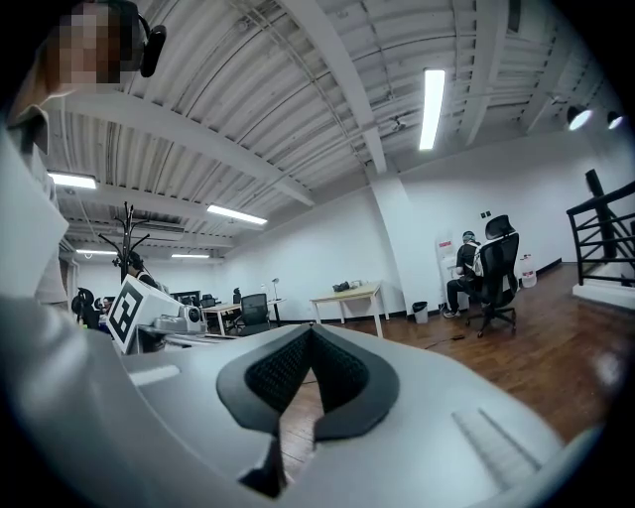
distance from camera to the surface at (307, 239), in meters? 3.429
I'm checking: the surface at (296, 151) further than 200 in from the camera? no
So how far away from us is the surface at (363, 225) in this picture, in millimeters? 2831
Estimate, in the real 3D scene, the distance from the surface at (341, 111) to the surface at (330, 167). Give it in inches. 44.8
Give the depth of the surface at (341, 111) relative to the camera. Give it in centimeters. 152.3
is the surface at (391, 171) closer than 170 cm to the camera no
